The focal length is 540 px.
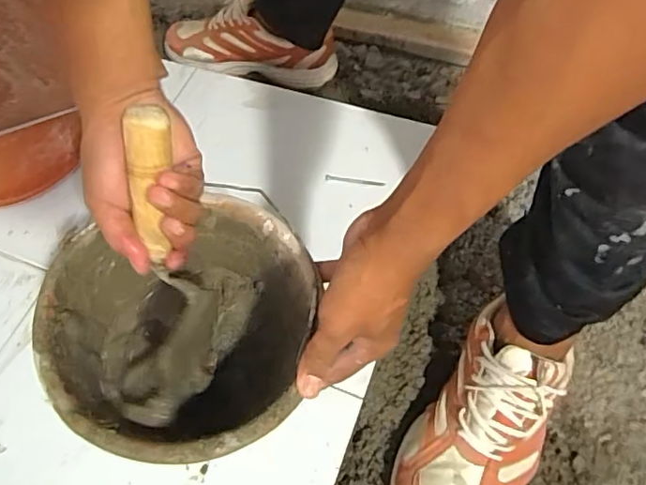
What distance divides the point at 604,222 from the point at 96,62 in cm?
38.1

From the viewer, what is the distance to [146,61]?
37.5 cm

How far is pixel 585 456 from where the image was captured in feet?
1.987

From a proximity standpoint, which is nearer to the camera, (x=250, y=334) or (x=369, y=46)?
(x=250, y=334)

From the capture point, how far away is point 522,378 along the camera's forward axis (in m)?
0.514

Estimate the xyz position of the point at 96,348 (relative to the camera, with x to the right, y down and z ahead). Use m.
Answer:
(-0.238, 0.111, 0.534)

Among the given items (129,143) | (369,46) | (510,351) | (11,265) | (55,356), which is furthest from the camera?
(369,46)

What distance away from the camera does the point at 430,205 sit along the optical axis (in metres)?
0.336

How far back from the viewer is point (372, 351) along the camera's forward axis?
0.412 meters

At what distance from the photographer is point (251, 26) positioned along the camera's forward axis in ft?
2.677

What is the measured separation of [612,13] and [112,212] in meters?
0.314

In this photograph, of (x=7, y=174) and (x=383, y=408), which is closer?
(x=383, y=408)

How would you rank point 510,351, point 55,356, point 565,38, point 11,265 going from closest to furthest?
point 565,38 < point 55,356 < point 510,351 < point 11,265

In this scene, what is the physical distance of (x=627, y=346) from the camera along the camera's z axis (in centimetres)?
68.5

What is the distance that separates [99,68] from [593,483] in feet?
1.984

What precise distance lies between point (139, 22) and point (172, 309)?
0.303 m

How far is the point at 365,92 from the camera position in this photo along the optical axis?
901 millimetres

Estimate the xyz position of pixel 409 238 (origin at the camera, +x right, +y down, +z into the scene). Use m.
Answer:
(0.051, -0.002, 0.351)

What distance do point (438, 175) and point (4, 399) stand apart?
1.712 feet

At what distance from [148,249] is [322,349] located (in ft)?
0.500

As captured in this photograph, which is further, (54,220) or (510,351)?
(54,220)

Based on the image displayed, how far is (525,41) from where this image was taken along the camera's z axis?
0.273m

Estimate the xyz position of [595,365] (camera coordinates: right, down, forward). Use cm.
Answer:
(30.2, 13.9, 66.6)
